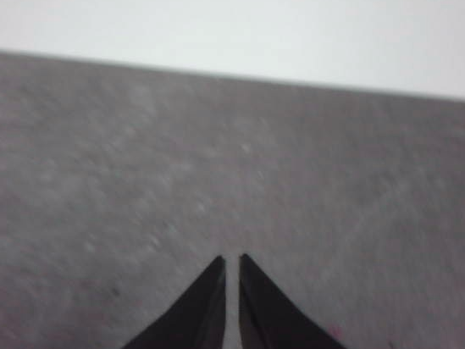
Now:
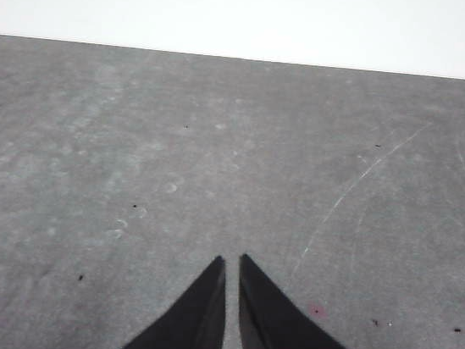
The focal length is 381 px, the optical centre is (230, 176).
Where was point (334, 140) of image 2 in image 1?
[356, 162]
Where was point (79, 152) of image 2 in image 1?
[114, 172]
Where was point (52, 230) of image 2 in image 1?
[91, 247]
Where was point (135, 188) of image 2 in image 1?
[166, 207]
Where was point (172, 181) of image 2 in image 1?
[200, 201]
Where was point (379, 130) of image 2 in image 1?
[402, 154]
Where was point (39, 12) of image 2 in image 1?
[78, 35]
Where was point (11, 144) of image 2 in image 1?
[53, 163]
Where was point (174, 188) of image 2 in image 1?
[202, 208]
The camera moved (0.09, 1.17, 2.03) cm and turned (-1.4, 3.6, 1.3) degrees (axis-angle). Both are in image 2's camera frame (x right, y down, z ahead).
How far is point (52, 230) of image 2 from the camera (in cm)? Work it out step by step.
Same point in image 1: (91, 247)
Lens distortion: small
Corrected for the turn = (91, 247) rotated by (1.4, -3.6, -1.3) degrees = (65, 243)
Disparity in x = 65 - 52 = 13 px
Pixels from centre = 65 - 230 = -165 px
Depth = (focal length * move right - pixels from centre * move ahead) / disparity = (381 * 0.09 - (-165) * 2.03) / 13 = (34.29 - (-334.95)) / 13 = 369.24 / 13 = 28.4 cm
